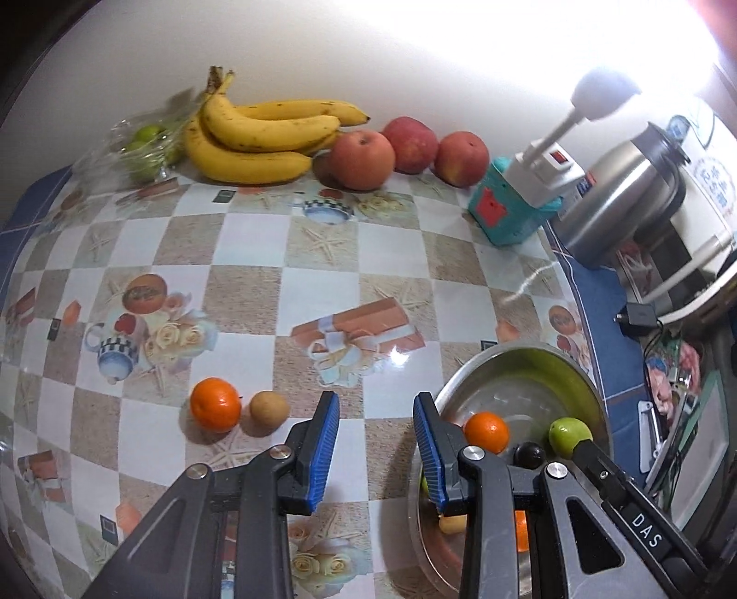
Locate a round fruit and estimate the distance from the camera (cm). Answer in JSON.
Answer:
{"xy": [269, 412], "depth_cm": 16.6}

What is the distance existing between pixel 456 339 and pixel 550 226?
1.013 feet

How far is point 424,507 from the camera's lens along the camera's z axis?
0.539 ft

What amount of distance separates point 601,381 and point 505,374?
0.595 ft

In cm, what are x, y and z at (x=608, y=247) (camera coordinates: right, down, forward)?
(37.5, -12.4, 32.4)

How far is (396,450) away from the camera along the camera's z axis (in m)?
0.194

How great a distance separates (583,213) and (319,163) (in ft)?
1.272

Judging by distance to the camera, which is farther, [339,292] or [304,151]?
[304,151]

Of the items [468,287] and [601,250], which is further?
[601,250]

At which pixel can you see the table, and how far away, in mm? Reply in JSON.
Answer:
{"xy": [248, 294], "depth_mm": 216}

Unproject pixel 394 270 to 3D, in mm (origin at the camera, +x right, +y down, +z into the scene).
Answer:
(19, -50, 257)

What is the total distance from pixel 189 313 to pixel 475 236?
1.011 ft

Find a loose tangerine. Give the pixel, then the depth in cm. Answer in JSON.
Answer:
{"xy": [215, 405], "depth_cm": 15.1}

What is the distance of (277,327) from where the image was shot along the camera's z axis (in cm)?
21.2

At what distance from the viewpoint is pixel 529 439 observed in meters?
0.220

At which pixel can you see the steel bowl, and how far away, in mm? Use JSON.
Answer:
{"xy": [488, 364], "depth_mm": 209}

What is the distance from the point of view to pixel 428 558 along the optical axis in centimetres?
13.4

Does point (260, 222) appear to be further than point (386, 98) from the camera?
No

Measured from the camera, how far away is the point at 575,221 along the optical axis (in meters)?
0.336

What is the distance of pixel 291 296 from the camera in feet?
0.737

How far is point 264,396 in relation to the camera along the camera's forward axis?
0.558ft

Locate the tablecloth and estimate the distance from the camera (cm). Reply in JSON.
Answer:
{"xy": [391, 285], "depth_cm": 25.0}
